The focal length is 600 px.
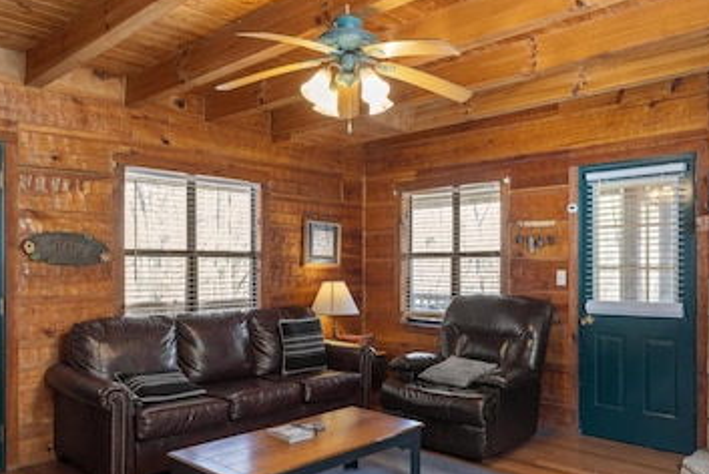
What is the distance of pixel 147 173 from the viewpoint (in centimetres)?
477

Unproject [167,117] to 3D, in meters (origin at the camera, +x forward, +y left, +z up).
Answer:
(4.87, 1.42, 0.91)

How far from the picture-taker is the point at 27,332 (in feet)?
13.6

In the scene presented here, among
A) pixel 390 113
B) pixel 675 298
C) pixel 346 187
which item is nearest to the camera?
pixel 675 298

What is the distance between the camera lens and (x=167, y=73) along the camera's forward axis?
4202 mm

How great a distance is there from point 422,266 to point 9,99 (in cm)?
344

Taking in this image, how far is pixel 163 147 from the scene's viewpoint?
15.9ft

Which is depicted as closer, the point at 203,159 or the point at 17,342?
the point at 17,342

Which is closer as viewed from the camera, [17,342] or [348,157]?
[17,342]

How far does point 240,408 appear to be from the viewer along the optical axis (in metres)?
3.96

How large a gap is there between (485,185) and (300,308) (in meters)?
1.96

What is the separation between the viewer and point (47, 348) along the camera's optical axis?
13.9 ft

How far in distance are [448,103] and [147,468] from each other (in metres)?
3.41

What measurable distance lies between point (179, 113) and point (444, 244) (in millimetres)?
2497

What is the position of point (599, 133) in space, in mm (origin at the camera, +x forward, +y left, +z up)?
(4462, -1898, 794)

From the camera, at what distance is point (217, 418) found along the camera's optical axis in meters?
3.84

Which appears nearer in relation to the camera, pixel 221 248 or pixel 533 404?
pixel 533 404

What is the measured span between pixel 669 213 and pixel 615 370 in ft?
4.04

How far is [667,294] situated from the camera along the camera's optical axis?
408cm

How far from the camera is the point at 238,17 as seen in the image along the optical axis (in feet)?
11.4

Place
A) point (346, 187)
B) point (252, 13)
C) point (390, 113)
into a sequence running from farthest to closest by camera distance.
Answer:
point (346, 187) > point (390, 113) > point (252, 13)

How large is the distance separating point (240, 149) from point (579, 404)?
3.52m

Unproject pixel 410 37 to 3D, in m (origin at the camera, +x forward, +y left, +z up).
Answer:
(3.35, -0.33, 1.10)
